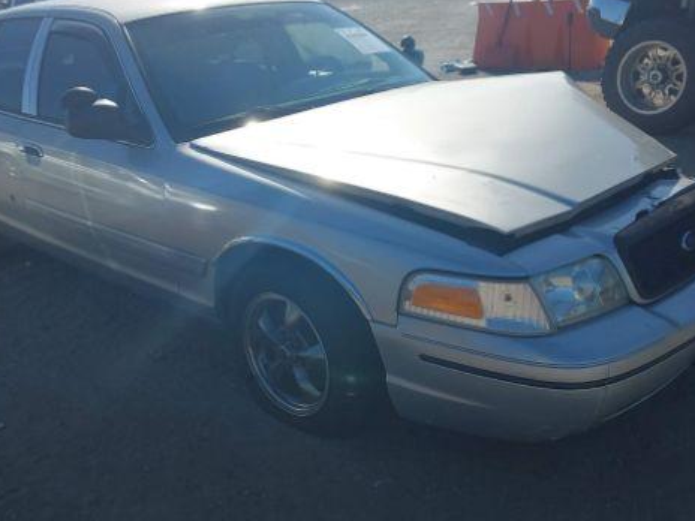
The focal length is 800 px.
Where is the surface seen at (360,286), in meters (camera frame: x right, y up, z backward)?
(0.04, -0.09, -2.67)

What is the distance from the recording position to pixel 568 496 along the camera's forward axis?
2.72 meters

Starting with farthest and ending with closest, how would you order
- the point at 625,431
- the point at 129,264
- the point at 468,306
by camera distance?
the point at 129,264 → the point at 625,431 → the point at 468,306

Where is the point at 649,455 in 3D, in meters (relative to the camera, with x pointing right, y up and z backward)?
(1.08, -0.70, -2.86)

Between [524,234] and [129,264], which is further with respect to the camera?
[129,264]

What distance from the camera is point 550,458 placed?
2897mm

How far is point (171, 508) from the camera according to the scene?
9.29 feet

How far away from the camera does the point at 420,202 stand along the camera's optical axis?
2.60 metres

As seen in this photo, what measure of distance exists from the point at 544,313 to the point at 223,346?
1.95 metres

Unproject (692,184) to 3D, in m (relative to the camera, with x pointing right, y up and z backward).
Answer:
(1.33, 0.29, -3.08)

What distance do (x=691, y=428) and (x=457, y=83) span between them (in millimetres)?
1946

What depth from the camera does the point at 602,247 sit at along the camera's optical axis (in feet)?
8.41

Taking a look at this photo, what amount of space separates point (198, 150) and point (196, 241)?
37 centimetres

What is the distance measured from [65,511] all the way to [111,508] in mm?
169

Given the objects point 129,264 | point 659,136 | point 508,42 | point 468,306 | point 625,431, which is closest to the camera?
point 468,306

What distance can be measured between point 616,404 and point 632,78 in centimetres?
504

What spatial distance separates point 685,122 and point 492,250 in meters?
4.83

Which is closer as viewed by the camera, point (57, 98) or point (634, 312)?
point (634, 312)

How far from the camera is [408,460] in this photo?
297 centimetres

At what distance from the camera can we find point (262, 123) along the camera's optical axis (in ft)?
11.1

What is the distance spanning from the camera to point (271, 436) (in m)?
3.19

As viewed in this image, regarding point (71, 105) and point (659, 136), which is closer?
point (71, 105)

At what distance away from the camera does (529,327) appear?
2.43m
